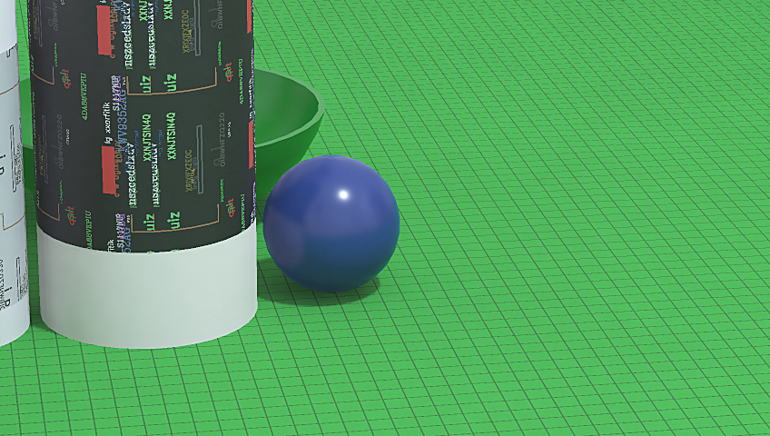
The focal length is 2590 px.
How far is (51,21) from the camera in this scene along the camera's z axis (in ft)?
3.217

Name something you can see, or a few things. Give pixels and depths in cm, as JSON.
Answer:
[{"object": "ball", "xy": [330, 223], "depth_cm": 103.6}]

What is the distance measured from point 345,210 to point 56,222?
0.116 m

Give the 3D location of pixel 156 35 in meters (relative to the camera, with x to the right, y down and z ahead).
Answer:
(-0.086, -0.068, 0.970)

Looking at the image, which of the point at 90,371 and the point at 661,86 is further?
the point at 661,86

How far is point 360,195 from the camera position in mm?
1042

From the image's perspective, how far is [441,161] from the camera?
1.235m

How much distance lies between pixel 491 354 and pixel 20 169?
197 millimetres

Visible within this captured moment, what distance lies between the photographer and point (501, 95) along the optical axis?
4.387 feet

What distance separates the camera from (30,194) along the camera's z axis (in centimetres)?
118.5

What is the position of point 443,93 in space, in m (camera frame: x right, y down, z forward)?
(0.030, -0.065, 1.341)

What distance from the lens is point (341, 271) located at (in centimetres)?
104.4

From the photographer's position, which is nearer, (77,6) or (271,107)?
(77,6)

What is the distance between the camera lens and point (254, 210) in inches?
40.69

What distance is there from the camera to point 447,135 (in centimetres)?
127.2

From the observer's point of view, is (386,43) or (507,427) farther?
(386,43)

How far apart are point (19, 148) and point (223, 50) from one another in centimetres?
9.0

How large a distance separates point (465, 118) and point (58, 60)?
35.7cm
